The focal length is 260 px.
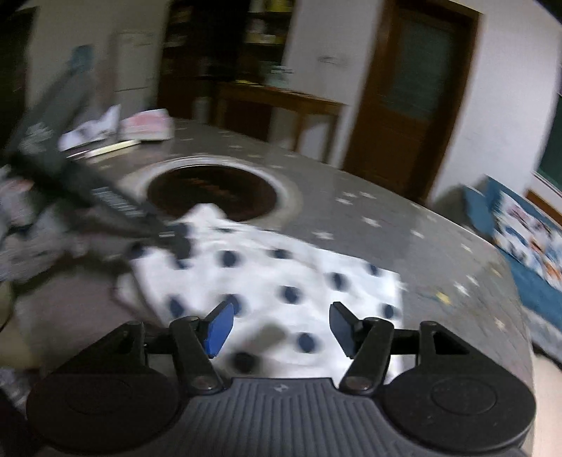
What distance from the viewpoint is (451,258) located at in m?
0.41

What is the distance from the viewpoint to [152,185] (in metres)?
0.42

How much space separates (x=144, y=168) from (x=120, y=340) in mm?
489

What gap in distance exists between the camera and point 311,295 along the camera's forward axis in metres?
0.23

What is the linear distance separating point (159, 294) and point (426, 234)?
0.47 meters

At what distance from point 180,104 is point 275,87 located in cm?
205.9

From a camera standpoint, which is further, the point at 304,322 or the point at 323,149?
the point at 323,149

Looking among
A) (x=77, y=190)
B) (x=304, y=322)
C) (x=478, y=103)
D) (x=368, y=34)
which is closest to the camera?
(x=77, y=190)

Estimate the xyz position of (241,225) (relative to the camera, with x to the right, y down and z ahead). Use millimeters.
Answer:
(-43, -21, 285)

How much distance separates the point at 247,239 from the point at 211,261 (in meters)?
0.05

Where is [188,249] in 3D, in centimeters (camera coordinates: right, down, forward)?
(-7.8, 0.4, 21.5)

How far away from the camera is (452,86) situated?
1.61 m

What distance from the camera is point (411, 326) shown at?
0.26 meters

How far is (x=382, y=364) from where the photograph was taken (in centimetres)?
6.1

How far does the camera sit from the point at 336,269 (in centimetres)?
26.0

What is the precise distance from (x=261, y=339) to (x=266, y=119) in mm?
2714

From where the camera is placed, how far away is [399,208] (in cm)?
53.5

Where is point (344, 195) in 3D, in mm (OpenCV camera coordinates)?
(132, -100, 521)

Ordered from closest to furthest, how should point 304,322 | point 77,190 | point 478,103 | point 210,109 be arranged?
point 77,190, point 304,322, point 478,103, point 210,109

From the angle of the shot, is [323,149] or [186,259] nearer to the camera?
[186,259]

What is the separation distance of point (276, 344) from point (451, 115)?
2248 millimetres

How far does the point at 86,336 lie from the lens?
0.17m

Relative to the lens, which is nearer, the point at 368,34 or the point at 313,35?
the point at 368,34
